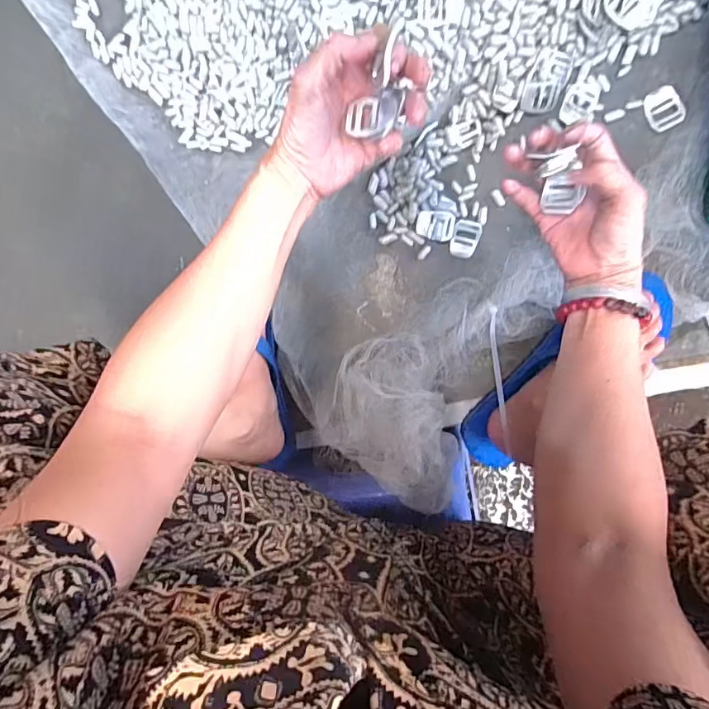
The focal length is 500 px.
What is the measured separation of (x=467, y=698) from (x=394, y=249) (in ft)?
1.378

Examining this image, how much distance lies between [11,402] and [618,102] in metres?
0.563

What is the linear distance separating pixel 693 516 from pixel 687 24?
1.416 ft

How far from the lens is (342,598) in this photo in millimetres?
372

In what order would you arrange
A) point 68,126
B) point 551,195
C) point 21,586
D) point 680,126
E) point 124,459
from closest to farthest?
point 21,586
point 124,459
point 551,195
point 680,126
point 68,126

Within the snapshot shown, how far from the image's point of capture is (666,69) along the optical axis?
46.2 centimetres

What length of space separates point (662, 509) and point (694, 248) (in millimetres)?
282

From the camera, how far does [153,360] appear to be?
309 millimetres

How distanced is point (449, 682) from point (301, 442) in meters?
0.399

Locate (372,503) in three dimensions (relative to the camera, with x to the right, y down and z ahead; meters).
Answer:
(0.019, 0.162, 0.539)

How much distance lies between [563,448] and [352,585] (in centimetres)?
18.7

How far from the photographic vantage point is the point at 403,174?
515 millimetres

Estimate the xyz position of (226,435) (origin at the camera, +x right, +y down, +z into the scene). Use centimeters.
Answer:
(-12.7, 8.0, 49.4)

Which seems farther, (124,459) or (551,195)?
(551,195)

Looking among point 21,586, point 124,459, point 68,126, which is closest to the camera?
point 21,586

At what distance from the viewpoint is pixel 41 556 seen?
0.201m

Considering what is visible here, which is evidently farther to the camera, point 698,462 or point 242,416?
point 242,416

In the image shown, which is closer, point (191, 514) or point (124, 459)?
point (124, 459)

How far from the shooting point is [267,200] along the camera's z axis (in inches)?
13.80

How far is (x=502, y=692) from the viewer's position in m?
0.232

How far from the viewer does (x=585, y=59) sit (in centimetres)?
46.9

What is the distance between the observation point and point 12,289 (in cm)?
62.8

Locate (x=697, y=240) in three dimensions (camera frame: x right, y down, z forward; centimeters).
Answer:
(32.5, -10.7, 47.0)
